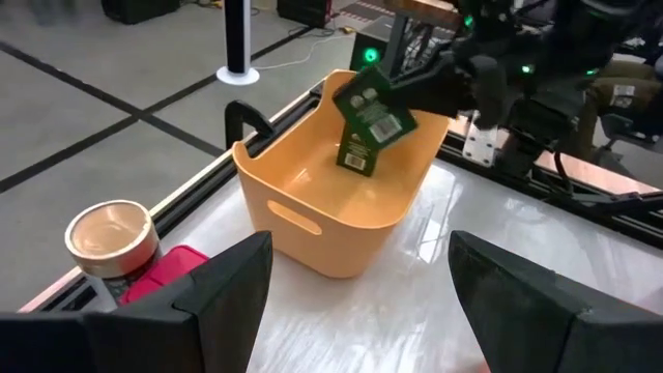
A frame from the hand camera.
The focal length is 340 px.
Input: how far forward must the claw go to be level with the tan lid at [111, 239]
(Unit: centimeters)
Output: 13.0
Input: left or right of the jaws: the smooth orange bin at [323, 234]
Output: left
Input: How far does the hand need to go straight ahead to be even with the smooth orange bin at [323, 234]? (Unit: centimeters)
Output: 18.5
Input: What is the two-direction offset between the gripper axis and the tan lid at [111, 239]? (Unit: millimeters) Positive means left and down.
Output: 182, 68
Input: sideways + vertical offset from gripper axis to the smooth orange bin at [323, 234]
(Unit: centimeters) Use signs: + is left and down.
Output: 2.0, 9.2
